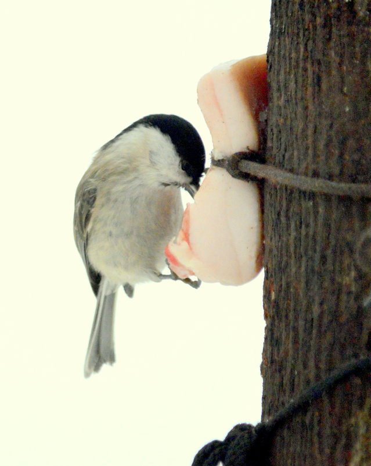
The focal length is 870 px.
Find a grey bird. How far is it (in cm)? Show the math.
Location: (132, 214)
Endpoints: (85, 374), (164, 116)
Size in the image = √((164 − 85)² + (374 − 116)²) = 270 px
Physical size ≈ 12.7 cm
Distance = focal length × physical size ÷ size in the image = 870 × 12.7 ÷ 270 = 40.9 cm
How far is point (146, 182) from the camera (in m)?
0.400
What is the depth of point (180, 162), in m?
0.378
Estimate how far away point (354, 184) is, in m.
0.252
